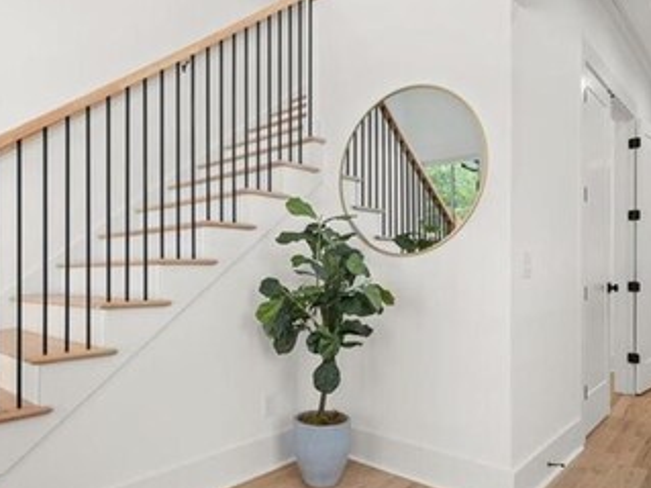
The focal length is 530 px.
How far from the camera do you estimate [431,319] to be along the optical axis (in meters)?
2.74

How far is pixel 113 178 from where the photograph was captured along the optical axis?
3261 millimetres

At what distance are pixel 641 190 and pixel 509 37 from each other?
302 centimetres

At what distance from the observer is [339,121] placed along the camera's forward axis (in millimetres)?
3257

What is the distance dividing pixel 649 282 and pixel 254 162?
3.75 metres

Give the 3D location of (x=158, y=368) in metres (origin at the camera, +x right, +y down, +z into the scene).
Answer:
(-0.76, 0.57, 2.30)

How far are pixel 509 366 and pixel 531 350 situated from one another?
275 millimetres

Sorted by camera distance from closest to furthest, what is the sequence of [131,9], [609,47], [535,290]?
1. [535,290]
2. [131,9]
3. [609,47]

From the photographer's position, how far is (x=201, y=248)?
103 inches

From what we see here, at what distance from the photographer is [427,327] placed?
2749mm

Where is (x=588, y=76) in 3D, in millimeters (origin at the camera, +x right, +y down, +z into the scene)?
(1730, -1070, 3797)

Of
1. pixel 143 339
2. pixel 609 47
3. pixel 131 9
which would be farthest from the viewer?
pixel 609 47

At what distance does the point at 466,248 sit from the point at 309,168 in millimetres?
1046

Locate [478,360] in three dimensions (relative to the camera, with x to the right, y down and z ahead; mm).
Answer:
(730, 575, 2538)

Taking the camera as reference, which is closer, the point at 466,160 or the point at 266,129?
the point at 466,160

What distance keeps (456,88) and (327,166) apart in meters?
0.85

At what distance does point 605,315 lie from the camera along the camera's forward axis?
4.02m

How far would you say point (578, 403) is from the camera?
3.16 m

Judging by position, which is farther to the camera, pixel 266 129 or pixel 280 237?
pixel 266 129

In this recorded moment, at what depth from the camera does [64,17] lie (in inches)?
124

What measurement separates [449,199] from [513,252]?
45cm

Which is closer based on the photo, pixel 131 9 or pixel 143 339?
pixel 143 339

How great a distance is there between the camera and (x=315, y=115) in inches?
136
